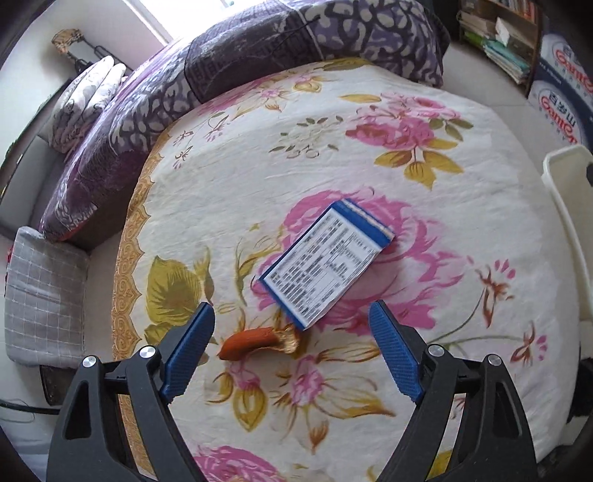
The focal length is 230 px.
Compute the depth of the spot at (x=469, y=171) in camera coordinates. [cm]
It's about 16.3 cm away.

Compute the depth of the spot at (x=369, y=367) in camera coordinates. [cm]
It's about 14.8 cm away.

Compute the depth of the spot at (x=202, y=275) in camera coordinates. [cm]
It's about 22.8 cm away.

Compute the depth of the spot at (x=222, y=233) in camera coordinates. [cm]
It's about 23.6 cm away.

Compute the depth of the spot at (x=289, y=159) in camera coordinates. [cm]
It's about 23.5 cm away.

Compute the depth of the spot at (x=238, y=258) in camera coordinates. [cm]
It's about 22.0 cm away.

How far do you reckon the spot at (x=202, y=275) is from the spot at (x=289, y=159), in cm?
About 15.5 cm, straight-line.

